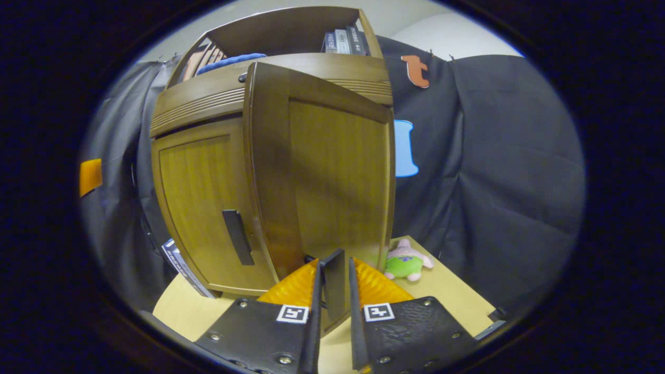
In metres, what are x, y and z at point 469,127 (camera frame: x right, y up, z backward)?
(0.859, 0.430, -0.750)

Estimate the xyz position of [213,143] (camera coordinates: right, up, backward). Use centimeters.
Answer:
(-23.6, 9.9, -26.7)

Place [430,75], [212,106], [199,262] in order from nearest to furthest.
[212,106] < [199,262] < [430,75]

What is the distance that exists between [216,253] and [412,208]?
3.060ft

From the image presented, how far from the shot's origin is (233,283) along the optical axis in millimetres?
364

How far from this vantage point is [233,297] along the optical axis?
0.44m

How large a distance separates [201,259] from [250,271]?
0.518 ft

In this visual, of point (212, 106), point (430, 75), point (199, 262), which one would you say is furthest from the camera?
point (430, 75)

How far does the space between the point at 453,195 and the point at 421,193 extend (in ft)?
0.98

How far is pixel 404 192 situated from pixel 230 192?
79.7 centimetres

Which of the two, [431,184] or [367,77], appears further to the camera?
[431,184]

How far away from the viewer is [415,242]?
0.81 m

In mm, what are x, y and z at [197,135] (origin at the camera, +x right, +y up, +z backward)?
(-276, 122, -251)

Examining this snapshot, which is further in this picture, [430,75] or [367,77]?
[430,75]

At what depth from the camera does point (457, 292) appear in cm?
36.8

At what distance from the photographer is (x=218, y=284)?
0.36 m

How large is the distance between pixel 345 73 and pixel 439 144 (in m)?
0.81

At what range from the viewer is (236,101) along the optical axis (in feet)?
0.80

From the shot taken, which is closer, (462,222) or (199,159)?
(199,159)

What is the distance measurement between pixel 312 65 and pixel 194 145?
302 millimetres

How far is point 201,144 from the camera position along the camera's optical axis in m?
0.26

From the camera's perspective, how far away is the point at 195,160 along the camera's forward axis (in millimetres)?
265

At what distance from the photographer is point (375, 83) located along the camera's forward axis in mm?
284
